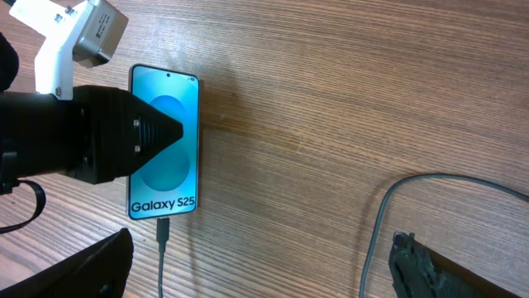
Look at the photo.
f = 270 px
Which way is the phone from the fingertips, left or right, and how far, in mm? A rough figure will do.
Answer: Probably 98 mm left.
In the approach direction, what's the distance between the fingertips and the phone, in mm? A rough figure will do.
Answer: Roughly 150 mm.
